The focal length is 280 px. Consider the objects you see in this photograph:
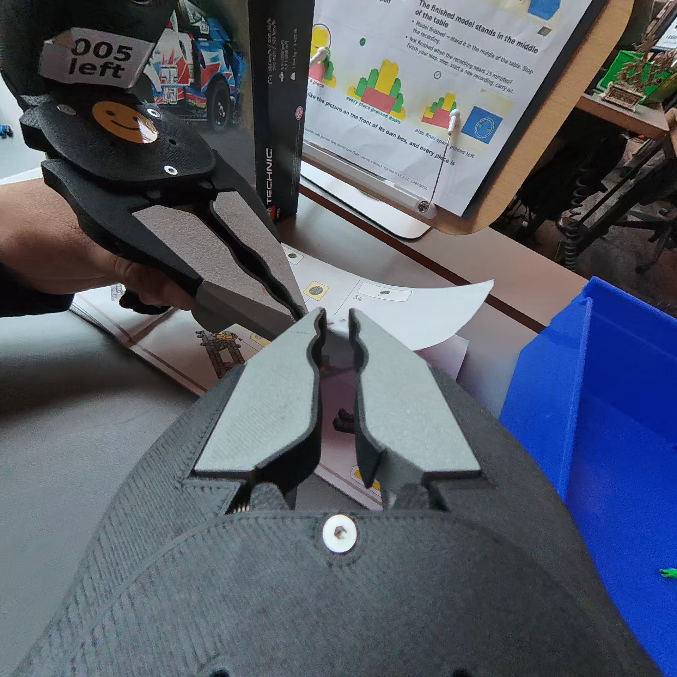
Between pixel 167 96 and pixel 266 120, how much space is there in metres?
0.148

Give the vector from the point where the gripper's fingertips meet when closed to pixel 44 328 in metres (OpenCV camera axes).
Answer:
(-0.240, 0.006, 0.079)

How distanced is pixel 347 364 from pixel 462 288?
0.390 feet

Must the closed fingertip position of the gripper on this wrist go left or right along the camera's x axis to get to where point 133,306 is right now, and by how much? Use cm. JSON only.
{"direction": "left", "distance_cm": 15.0}

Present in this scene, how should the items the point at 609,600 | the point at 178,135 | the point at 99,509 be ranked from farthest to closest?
the point at 99,509 → the point at 178,135 → the point at 609,600

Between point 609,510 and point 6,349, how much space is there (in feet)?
1.644

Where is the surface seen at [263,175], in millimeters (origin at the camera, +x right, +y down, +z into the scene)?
(-77, -169, 294)

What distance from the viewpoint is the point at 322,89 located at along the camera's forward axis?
1.049 feet

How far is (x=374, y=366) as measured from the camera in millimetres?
96

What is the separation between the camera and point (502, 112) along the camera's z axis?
0.917 feet

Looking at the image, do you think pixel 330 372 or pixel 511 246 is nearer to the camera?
pixel 330 372

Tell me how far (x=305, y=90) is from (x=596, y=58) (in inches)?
10.23

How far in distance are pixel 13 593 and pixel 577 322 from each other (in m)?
0.401

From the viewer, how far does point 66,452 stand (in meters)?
0.190

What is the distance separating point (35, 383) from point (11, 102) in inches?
18.01

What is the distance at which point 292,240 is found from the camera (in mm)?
351

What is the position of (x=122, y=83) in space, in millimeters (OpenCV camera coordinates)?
(-106, -125, 139)

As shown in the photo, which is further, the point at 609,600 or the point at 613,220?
the point at 613,220

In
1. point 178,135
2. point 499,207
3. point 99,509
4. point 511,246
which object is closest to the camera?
point 178,135

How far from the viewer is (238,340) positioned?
25.6 centimetres

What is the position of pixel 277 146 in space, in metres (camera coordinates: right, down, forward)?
(-0.061, -0.192, 0.284)

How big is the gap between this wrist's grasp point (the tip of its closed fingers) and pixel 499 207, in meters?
0.265

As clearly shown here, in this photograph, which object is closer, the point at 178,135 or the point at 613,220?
the point at 178,135

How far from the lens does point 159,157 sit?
14.1 centimetres

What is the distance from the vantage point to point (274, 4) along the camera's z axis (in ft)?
0.671

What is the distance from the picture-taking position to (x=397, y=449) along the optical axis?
6.8 centimetres

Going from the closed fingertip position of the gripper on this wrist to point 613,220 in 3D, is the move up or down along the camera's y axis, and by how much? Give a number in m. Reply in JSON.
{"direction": "up", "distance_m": 0.579}
